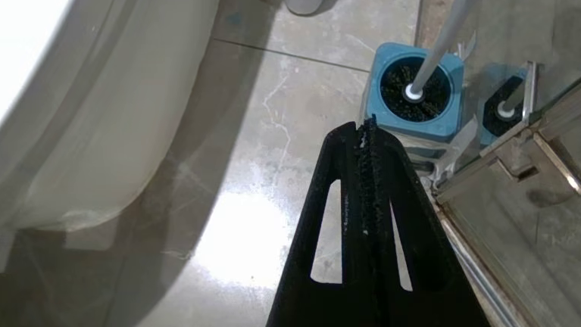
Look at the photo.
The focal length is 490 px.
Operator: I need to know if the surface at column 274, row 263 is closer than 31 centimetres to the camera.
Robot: no
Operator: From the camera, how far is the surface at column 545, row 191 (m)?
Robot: Roughly 0.371 metres.
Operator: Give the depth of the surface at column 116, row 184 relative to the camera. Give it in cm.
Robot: Maybe 61.1 centimetres.
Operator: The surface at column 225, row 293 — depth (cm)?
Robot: 64.7 centimetres.
